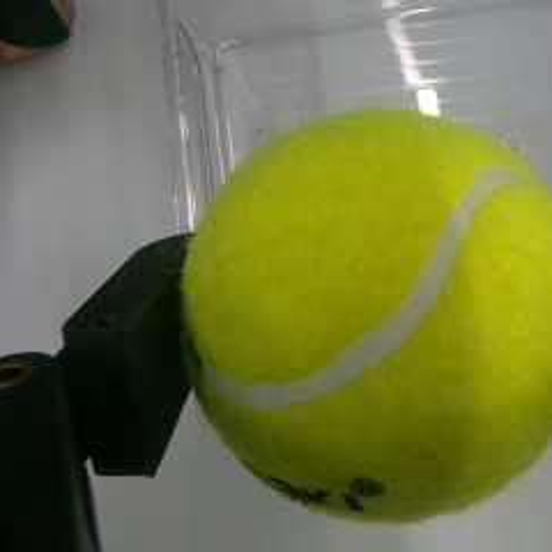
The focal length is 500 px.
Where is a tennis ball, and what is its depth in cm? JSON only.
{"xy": [387, 295], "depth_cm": 6.3}
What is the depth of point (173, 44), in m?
0.25
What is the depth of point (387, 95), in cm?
23.7
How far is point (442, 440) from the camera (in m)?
0.06
